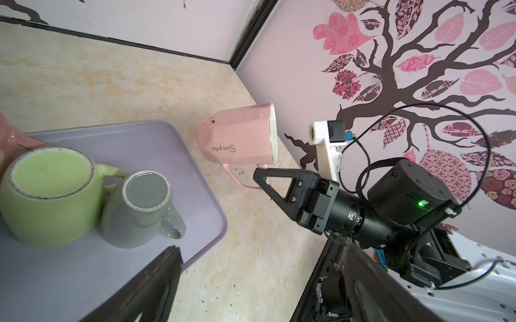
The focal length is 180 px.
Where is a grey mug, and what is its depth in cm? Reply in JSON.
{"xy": [138, 208], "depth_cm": 20.4}
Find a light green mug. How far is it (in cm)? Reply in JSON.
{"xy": [52, 190], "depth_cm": 16.9}
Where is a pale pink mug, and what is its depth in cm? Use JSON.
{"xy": [237, 138], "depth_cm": 23.5}
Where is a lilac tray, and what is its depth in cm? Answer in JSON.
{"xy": [56, 282], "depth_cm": 20.6}
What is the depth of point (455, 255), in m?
0.228
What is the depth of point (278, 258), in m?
0.415
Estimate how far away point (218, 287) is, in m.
0.307
